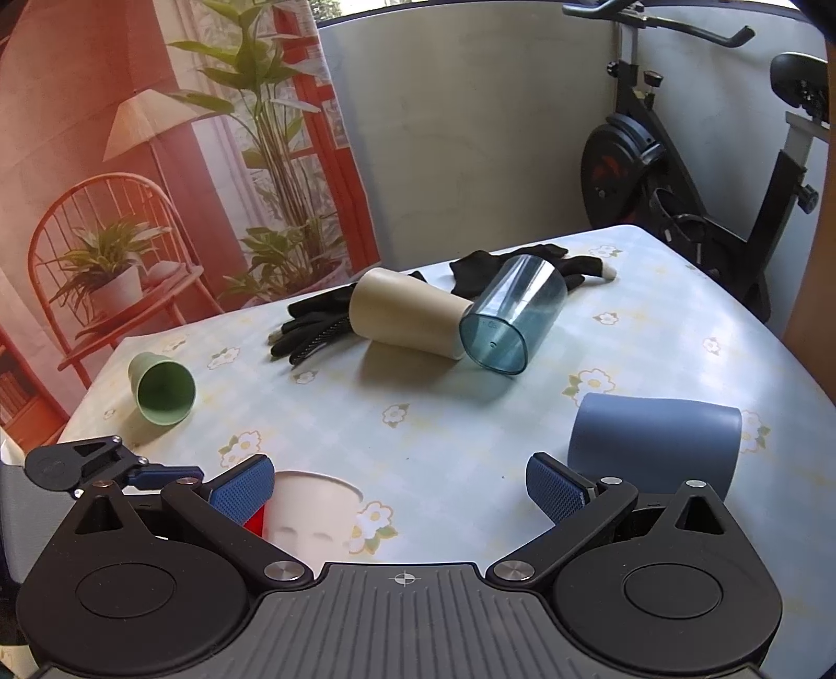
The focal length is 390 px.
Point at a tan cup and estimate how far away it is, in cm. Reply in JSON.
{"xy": [398, 309], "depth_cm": 34.2}
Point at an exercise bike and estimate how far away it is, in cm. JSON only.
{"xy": [634, 173], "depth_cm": 83.3}
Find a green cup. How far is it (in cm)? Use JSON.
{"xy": [163, 390], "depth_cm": 37.6}
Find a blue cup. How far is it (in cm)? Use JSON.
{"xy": [506, 324], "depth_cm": 28.5}
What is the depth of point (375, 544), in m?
0.238
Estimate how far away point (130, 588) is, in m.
0.043
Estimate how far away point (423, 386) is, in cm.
33.5
